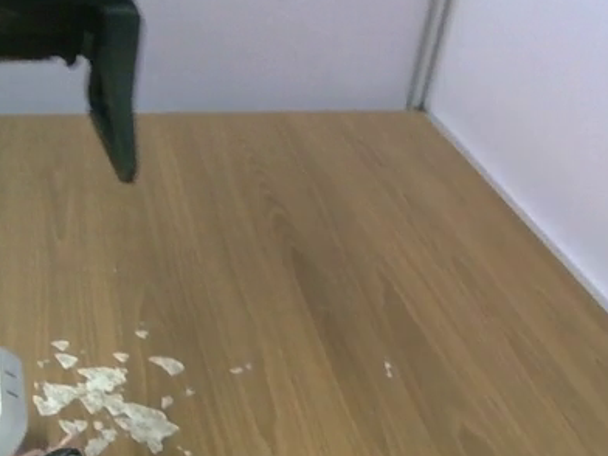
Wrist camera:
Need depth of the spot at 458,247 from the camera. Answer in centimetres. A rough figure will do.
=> Depth: 65 cm.
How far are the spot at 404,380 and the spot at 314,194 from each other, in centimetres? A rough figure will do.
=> They're about 27 cm apart.
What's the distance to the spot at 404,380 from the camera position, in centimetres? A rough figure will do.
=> Approximately 49 cm.
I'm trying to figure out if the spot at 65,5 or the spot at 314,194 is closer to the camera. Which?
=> I'd say the spot at 65,5.
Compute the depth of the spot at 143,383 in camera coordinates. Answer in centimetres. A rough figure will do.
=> About 46 cm.
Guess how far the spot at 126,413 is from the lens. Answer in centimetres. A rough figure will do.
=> About 44 cm.
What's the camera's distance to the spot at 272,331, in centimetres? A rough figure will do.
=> I'd say 52 cm.
